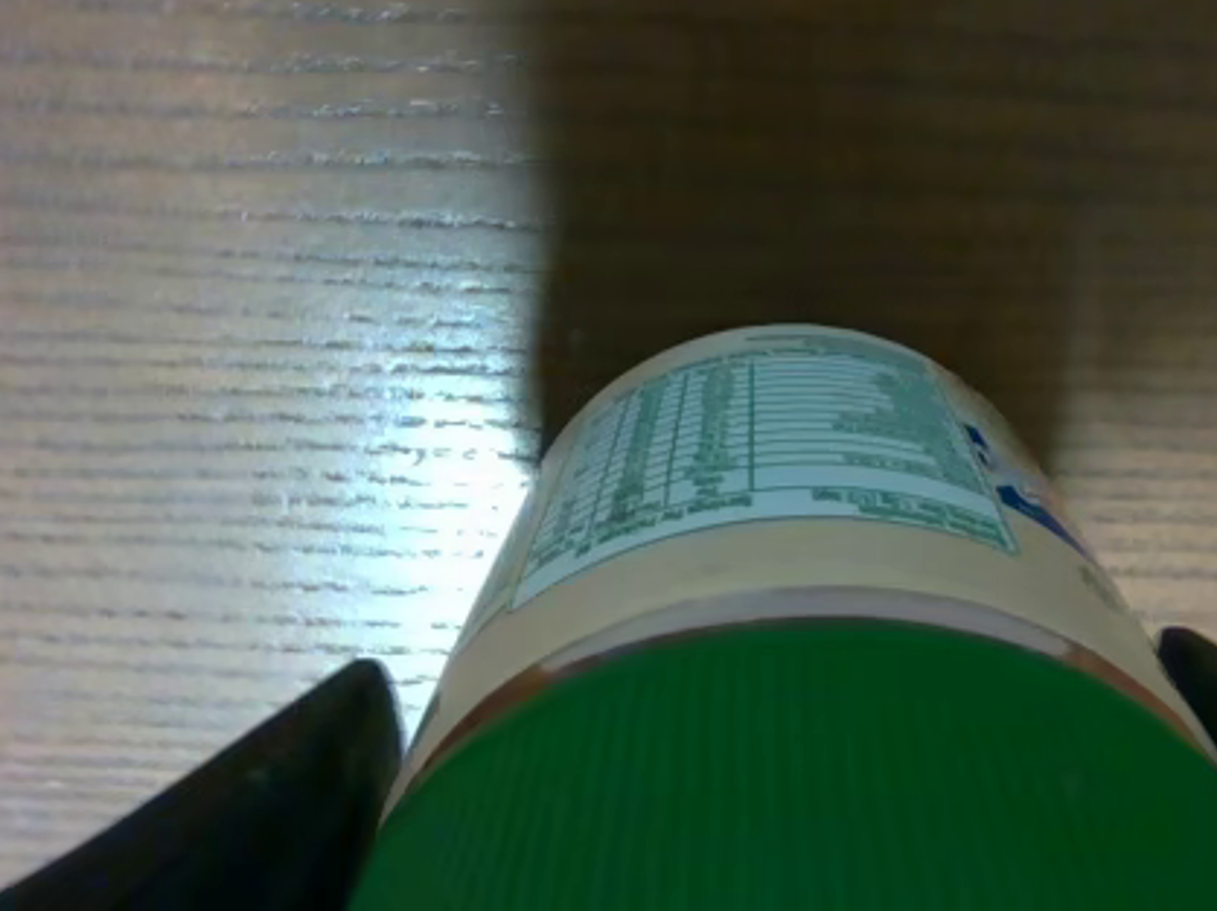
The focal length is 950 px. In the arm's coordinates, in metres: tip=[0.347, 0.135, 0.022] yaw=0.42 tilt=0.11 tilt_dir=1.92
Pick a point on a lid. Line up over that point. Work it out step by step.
Lid: at (834, 764)
Spot straight below the gripper: (750, 566)
Error right in the image ~ 0.005 m
Error up in the image ~ 0.026 m (measured in the arm's xy plane; from this camera angle, the point appears below the landing spot)
Image right, in the arm's axes = (cos(yaw), sin(yaw)) = (cos(0.42), sin(0.42)) = (0.913, 0.408)
Image up, in the arm's axes = (-sin(yaw), cos(yaw)) = (-0.408, 0.913)
Move = error right * image right + error up * image up = 0.005 * (0.913, 0.408) + 0.026 * (-0.408, 0.913) = (-0.006, 0.026) m
Goal = tip + move = (0.347, 0.135) + (-0.006, 0.026) = (0.341, 0.161) m
Length of the move = sqrt((-0.006)**2 + 0.026**2) = 0.027 m
Already lined up (within 0.02 m)? 0.027 >= 0.02, so no
